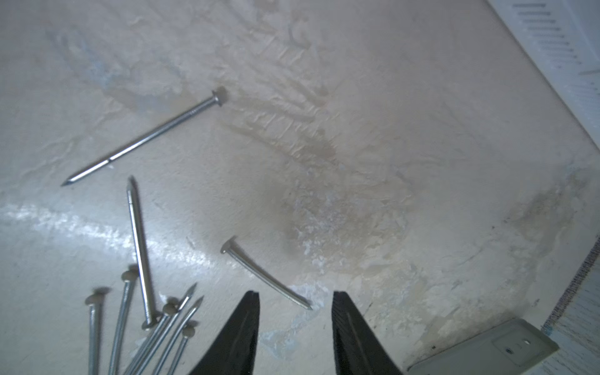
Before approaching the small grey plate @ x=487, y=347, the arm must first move 0.184 m right and 0.134 m down.
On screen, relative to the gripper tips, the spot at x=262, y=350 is lower.
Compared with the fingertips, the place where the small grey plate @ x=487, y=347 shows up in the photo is lower.
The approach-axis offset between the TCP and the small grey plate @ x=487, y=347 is 0.056 m.
